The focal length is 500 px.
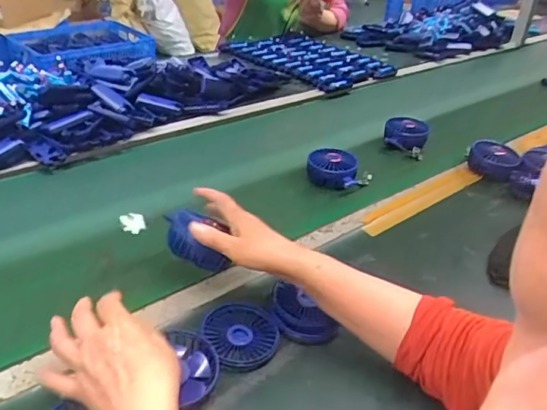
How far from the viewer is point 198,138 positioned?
1.020 meters

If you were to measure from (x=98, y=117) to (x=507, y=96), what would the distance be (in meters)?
1.039

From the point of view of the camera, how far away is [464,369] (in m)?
0.482

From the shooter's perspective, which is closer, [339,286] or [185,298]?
[339,286]

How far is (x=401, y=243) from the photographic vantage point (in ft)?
2.475

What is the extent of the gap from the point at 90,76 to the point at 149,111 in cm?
14.1

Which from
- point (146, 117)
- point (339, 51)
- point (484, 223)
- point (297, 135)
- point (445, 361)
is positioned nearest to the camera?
point (445, 361)

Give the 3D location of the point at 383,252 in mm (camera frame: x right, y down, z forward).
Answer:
(161, 69, 735)

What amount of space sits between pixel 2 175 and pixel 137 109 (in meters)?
0.280

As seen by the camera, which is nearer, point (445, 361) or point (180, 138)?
point (445, 361)

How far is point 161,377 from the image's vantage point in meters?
0.396

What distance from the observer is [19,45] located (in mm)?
2123

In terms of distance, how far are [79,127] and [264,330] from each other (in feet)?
1.784

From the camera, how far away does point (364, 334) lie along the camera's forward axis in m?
0.535

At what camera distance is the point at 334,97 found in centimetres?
126.2

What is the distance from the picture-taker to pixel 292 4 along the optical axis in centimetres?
153.9

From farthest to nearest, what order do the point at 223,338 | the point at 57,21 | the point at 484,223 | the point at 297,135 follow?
the point at 57,21 > the point at 297,135 > the point at 484,223 > the point at 223,338

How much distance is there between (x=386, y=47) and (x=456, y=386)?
1337 mm

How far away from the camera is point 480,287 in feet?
2.296

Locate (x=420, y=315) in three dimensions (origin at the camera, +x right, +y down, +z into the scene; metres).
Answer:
(0.151, 0.114, 0.518)

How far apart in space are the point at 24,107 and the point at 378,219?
63.3cm

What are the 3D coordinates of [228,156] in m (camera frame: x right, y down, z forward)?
(-0.092, -0.098, 1.032)

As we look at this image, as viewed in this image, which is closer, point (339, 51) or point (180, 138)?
point (180, 138)
